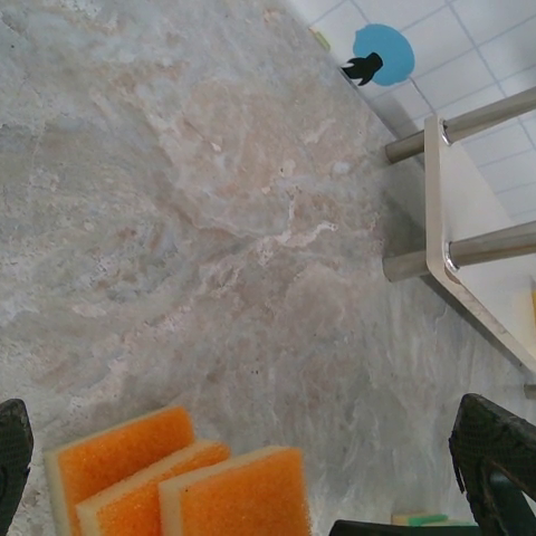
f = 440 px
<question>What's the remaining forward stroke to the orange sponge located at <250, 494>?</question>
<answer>51 millimeters</answer>
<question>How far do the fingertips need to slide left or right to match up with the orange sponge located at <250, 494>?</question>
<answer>5 millimeters right</answer>
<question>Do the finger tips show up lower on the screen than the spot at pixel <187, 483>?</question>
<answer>no</answer>
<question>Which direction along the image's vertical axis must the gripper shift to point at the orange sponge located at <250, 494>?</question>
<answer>down</answer>
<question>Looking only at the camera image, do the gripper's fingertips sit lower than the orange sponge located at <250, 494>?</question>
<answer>no</answer>
